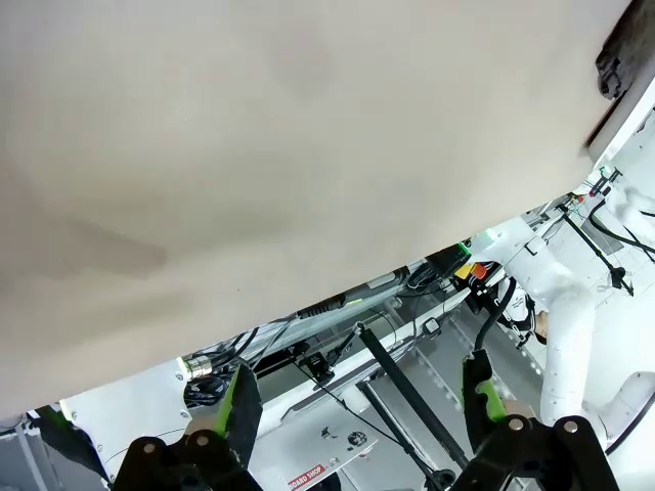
Prompt: Need depth of the point at 35,84 from the camera. Roughly is fine.
Response: about 9 cm

Prompt: How far does the camera sit from the point at 107,231? Roughly is fine.
Response: about 14 cm

Prompt: Is the point at 531,93 further back in the scene than the point at 514,381? Answer yes or no.
Response: no

Prompt: does the camera sit more than 10 cm from the point at 306,47
Answer yes or no.
Response: yes

Prompt: The point at 85,310 closer than 7 cm to the lens? Answer yes or no.
Response: no

Prompt: What's the camera's distance to the point at 501,427? Roughly is fine.
Response: about 9 cm

Prompt: What's the spatial distance between the point at 85,310 and the point at 107,231? Roughly is fine.
Response: about 5 cm

